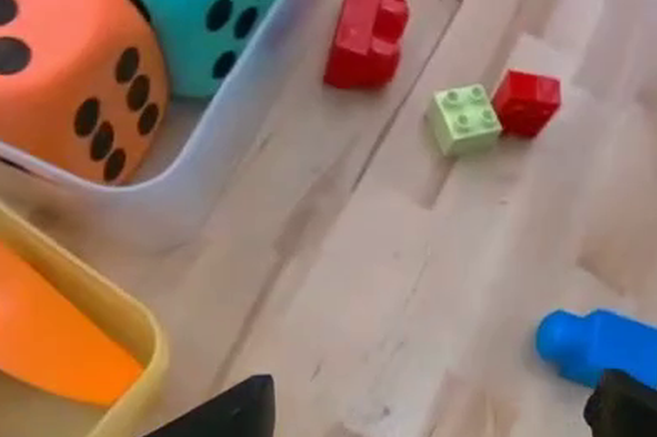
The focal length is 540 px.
Prompt: To get the yellow tray near <49, 434> over to the green block near <464, 120>, would it have to go right or left in the image?
Response: right

Prompt: From this view, does the green block near <464, 120> appear wider than 7 centimeters? Yes or no?
Response: no

Prompt: In terms of the image's left and right, which way does the yellow tray near <49, 434> go to reach the red block near <371, 60>?
Response: right

Prompt: If the robot picked up the yellow tray near <49, 434> and carried it over to the red block near <371, 60>, would it move up or down in the image?
Response: up

Prompt: Vertically in the frame, which direction is the green block near <464, 120> from the yellow tray near <49, 434>: down or up?
Response: up

